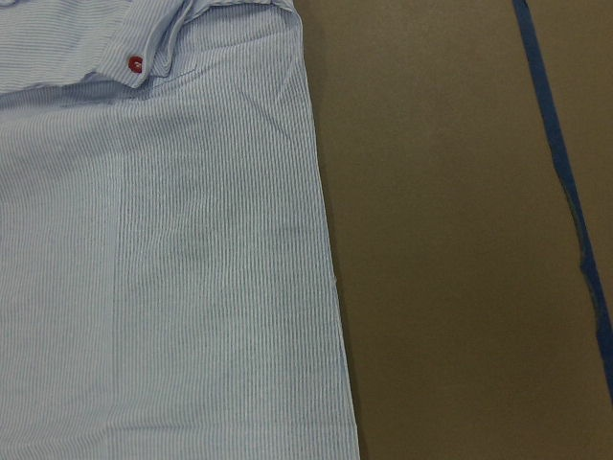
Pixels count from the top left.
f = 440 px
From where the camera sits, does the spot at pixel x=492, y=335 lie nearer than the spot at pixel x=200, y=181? yep
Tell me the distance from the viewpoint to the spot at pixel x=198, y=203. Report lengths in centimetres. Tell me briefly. About 31.2 cm.
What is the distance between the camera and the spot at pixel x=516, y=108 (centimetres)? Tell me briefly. About 29.7 cm from the camera.
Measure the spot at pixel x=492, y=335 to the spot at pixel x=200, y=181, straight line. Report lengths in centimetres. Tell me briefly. It comes to 21.8 cm.
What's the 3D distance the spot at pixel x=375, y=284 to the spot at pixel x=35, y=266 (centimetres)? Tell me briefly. About 24.4 cm.
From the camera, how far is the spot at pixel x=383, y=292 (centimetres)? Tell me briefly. I'd say 28.4 cm.
